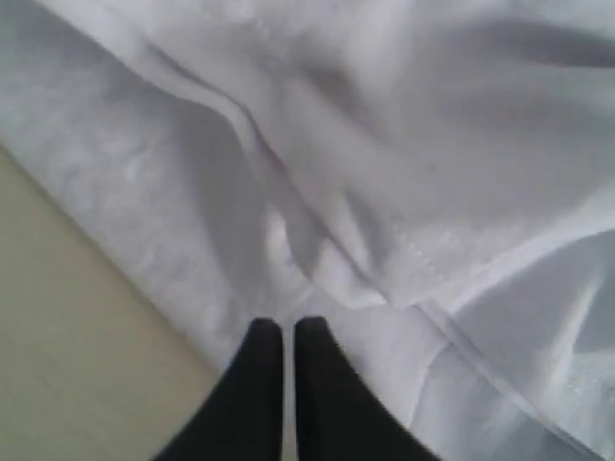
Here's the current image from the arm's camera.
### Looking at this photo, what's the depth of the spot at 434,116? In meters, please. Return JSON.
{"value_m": 0.178}

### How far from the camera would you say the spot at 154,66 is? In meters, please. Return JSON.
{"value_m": 0.160}

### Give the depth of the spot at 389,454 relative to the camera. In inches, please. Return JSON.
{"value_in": 2.9}

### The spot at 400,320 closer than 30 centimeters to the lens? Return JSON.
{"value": true}

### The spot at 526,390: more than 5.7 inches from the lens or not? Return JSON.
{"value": true}

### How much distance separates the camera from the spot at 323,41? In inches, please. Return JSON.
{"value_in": 6.6}

